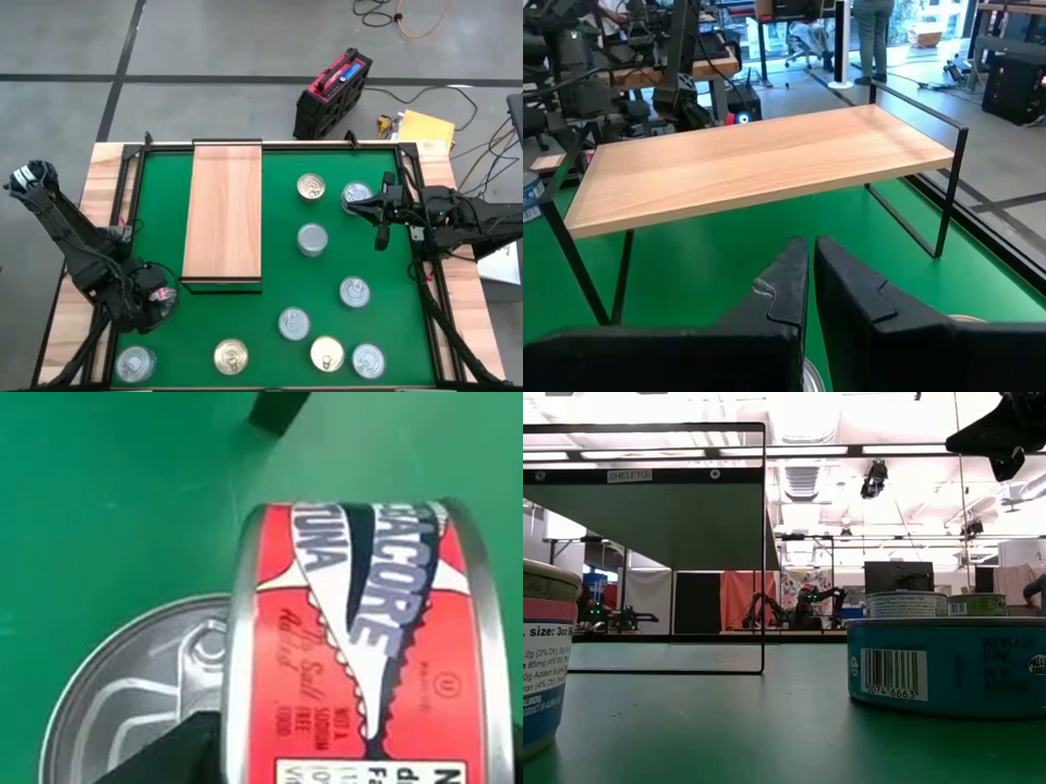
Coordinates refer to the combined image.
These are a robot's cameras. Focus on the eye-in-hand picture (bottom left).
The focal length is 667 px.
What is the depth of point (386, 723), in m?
0.076
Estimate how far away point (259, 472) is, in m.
0.187
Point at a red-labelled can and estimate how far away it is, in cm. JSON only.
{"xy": [366, 739], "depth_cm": 7.6}
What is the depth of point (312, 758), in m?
0.076
